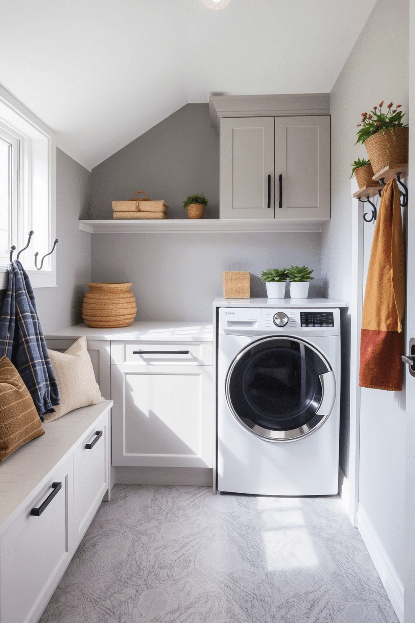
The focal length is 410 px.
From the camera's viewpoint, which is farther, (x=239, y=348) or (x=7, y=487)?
(x=239, y=348)

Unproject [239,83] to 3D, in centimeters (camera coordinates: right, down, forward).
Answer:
(19, -135, 242)

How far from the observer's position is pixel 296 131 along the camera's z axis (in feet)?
8.32

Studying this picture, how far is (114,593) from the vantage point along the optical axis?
1.53 m

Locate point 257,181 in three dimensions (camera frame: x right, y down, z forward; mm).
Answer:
(310, -812, 2553)

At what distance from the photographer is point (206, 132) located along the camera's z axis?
290cm

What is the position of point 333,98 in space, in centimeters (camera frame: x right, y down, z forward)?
(75, -128, 245)

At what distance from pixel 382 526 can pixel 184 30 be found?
241 cm

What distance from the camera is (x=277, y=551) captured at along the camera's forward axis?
1787 millimetres

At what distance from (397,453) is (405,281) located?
0.62 metres

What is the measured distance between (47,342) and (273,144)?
1.80m

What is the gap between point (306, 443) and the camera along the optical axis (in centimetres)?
219

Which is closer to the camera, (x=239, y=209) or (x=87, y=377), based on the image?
(x=87, y=377)

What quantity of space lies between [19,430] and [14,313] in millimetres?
550

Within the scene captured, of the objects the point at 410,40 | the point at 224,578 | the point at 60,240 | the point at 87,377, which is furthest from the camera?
the point at 60,240

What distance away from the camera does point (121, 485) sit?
238 cm

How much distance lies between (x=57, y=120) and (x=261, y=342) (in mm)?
1601

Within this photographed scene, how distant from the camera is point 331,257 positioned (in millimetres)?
2557

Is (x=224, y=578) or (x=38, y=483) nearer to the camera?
(x=38, y=483)

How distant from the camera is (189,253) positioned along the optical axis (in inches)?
115

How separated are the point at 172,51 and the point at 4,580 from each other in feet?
7.72

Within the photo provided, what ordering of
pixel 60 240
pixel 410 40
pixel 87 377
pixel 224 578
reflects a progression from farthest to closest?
pixel 60 240 > pixel 87 377 > pixel 224 578 > pixel 410 40

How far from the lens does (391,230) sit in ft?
4.60
